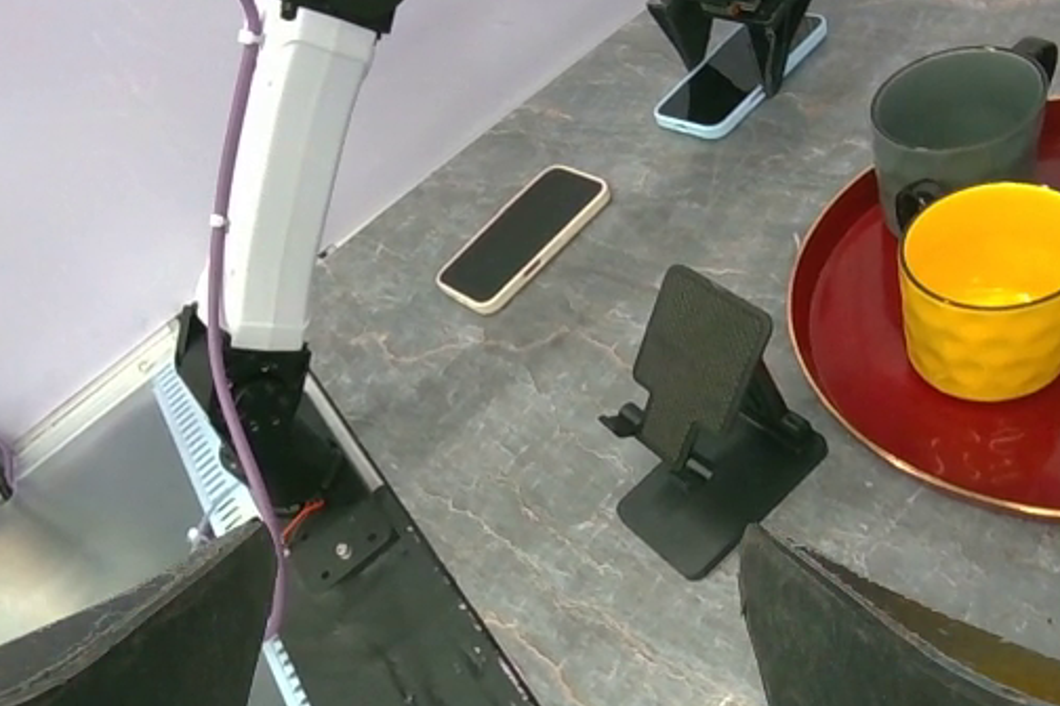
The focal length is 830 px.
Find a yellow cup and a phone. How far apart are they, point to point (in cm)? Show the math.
Yellow cup: at (997, 259), depth ≈ 44.9 cm
Phone: at (535, 225), depth ≈ 67.0 cm
Difference in the image plane ≈ 26.0 cm
Depth difference = 67.0 − 44.9 = 22.1 cm
Distance = √(difference in the image plane² + depth difference²) = √(26.0² + 22.1²) = 34.1 cm
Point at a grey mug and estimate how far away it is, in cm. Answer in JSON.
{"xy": [955, 120], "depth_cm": 50.5}
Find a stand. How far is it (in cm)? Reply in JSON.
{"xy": [699, 362], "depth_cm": 40.1}
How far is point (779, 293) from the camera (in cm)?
55.0
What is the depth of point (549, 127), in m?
0.76
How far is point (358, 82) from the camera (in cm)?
46.0
